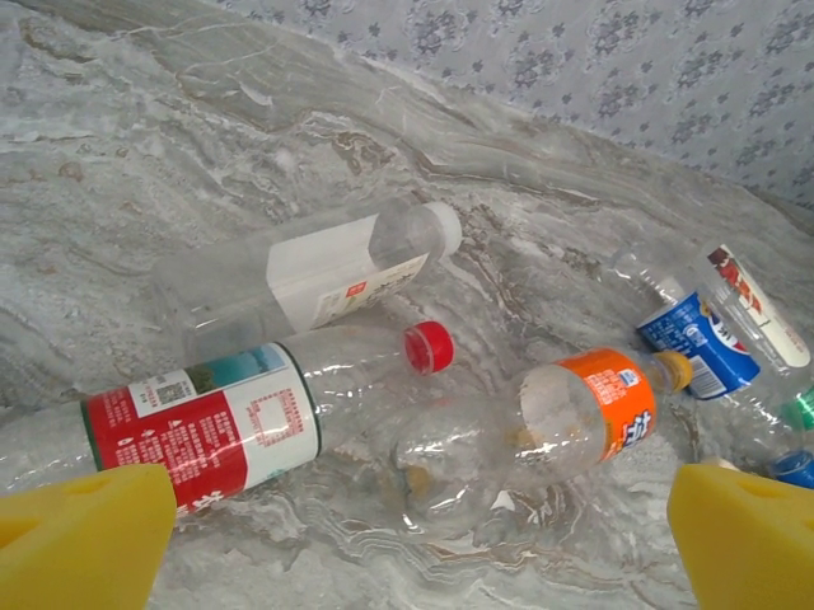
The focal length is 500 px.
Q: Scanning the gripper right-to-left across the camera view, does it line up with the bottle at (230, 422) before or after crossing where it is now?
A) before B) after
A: B) after
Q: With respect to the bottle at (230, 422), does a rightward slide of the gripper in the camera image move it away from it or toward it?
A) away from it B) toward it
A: A) away from it
